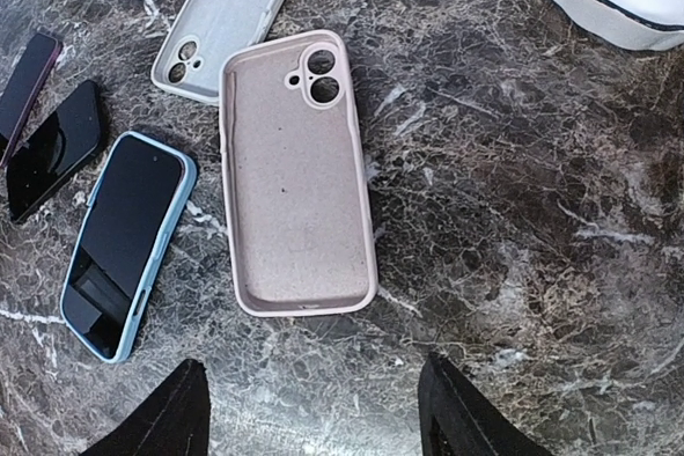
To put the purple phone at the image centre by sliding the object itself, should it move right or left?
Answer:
Right
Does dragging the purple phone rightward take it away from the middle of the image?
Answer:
No
